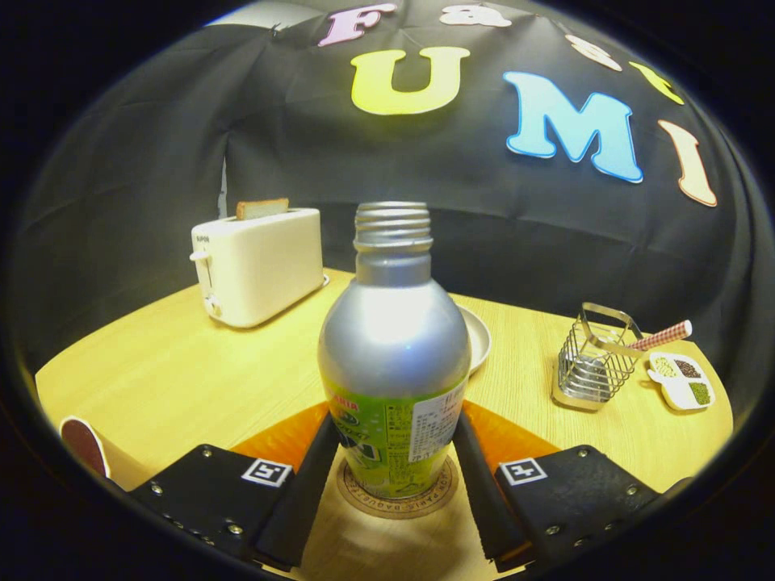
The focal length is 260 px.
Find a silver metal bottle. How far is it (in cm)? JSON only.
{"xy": [394, 352], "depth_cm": 8.2}
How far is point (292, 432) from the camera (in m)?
0.10
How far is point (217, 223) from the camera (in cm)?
33.1
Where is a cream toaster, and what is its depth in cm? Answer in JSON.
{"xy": [254, 257], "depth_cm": 33.3}
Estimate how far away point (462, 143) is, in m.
0.46
